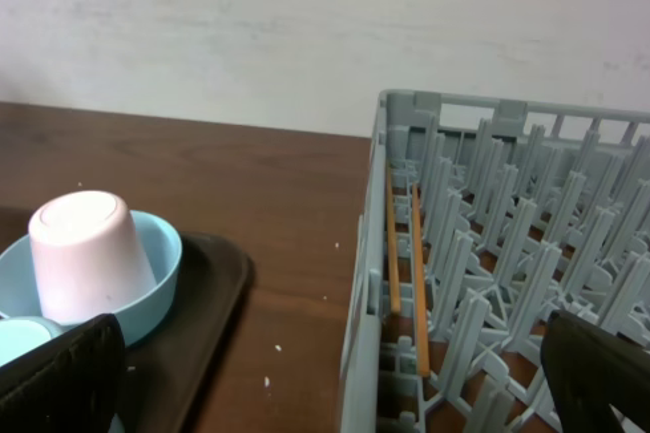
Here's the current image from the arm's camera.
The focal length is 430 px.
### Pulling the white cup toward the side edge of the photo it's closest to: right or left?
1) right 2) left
2) left

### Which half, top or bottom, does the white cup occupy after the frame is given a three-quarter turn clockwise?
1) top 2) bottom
2) bottom

